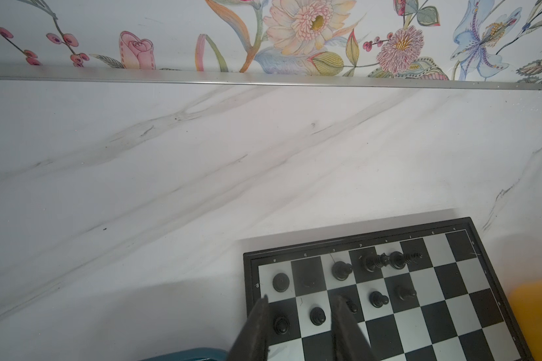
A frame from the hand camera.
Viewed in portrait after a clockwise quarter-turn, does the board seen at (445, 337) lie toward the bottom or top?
bottom
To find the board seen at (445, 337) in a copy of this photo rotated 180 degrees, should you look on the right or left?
left
